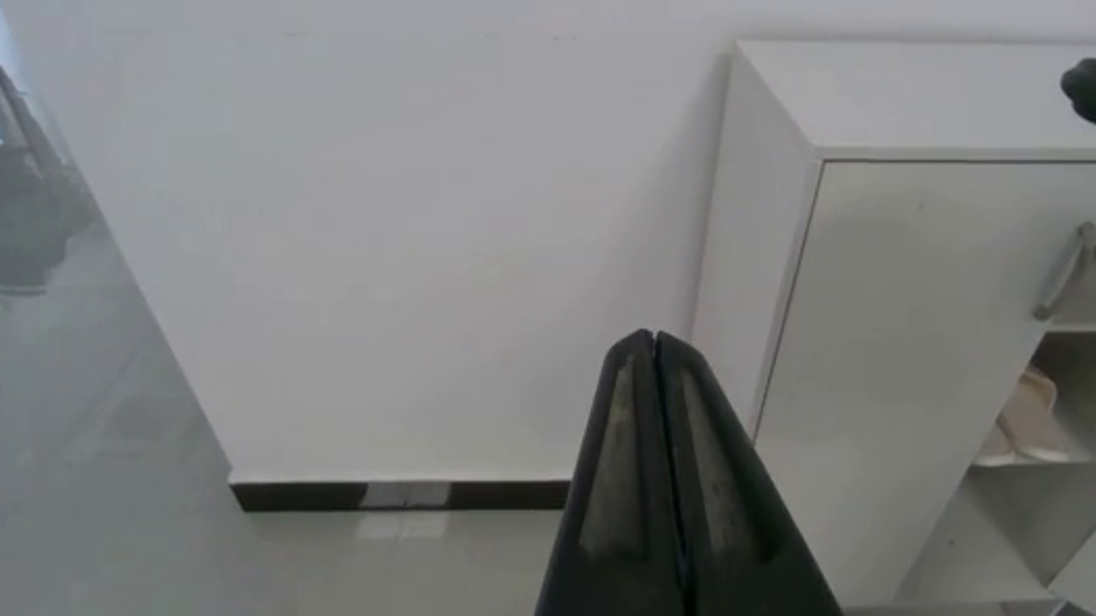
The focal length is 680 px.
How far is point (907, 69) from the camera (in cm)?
64.4
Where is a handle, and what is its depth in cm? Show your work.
Pixel: (1084, 238)
Edge pixels: (1046, 319), (1093, 224)
Span in pixels = sqrt((1093 - 1046)^2 + (319 - 224)^2) = 106 px
Actual span: about 9.3 cm
Distance from the camera = focal length * actual span / span in pixels = 680 * 9.3 / 106 = 59.7 cm
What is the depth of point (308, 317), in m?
0.917
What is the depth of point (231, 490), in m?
1.139
